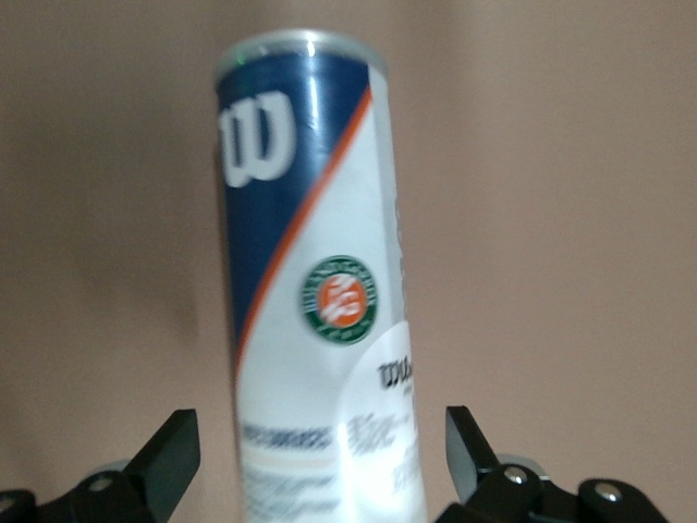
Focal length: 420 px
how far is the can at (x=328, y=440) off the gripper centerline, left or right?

0.3cm to the right

